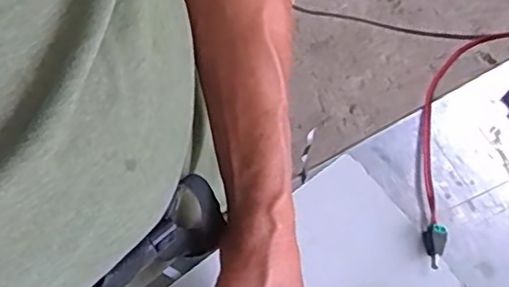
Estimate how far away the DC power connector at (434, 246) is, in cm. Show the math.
Edge pixels: (434, 222), (434, 269)
True span ~ 3.6 cm
Span in the image = 269 - 222 = 47 px
Focal length ~ 610 px
Distance = focal length * true span / span in the image = 610 * 3.6 / 47 = 46.7 cm
